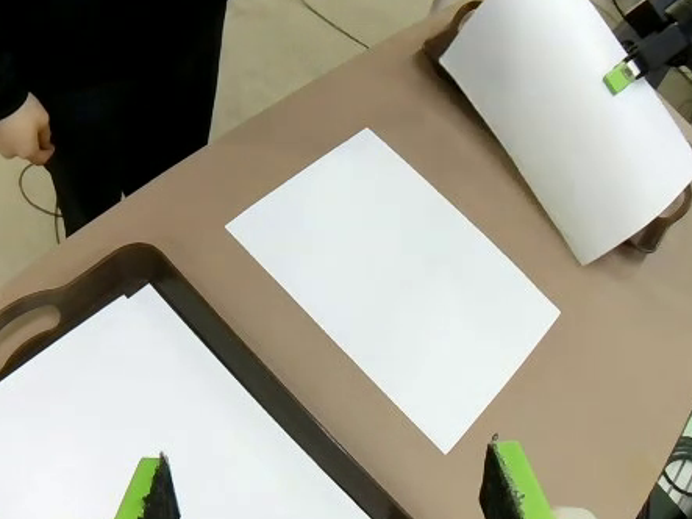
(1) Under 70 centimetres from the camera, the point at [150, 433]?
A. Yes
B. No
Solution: A.
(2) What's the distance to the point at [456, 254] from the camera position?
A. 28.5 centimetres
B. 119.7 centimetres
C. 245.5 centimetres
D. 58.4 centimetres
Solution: D.
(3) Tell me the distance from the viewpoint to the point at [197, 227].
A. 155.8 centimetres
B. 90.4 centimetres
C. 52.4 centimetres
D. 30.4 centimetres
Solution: C.
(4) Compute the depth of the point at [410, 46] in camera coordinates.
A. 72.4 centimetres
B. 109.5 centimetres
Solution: A.
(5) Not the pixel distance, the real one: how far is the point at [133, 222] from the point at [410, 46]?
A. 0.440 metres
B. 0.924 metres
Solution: A.
